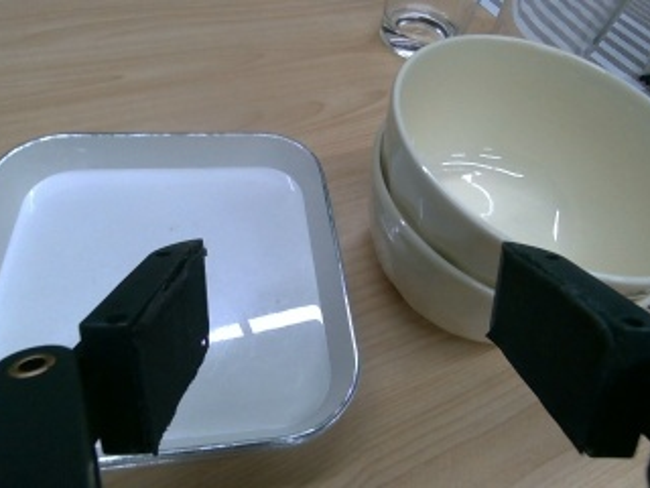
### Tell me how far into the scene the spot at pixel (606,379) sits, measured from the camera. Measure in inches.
2.7

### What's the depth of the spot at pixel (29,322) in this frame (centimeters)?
17.2

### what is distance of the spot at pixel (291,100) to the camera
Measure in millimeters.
291

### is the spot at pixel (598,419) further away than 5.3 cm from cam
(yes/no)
Yes.

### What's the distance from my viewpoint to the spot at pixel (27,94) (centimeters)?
25.7

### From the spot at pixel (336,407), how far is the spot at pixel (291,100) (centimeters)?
20.6

